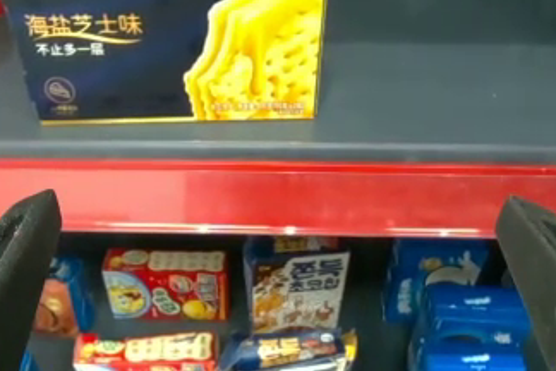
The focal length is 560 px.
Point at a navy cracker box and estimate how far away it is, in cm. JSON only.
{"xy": [169, 16], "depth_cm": 27.7}
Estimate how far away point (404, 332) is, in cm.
68.9
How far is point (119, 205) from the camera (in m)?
0.319
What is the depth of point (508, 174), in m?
0.298
